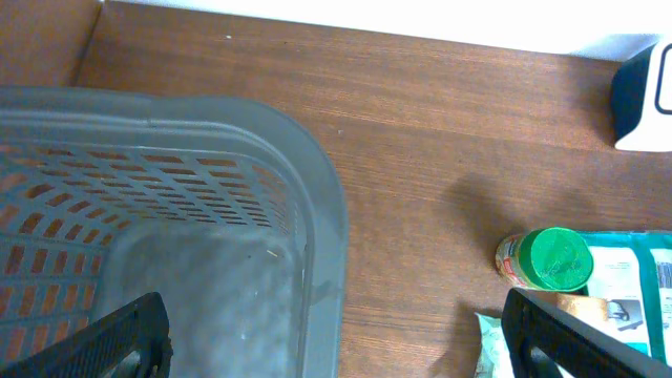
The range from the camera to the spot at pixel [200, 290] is 0.40 m.
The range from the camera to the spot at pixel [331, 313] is 0.15 m.
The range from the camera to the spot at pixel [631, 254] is 0.42 m.
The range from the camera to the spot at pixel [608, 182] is 0.46 m.
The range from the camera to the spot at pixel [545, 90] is 0.50 m.
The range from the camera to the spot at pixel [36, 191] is 0.29 m.
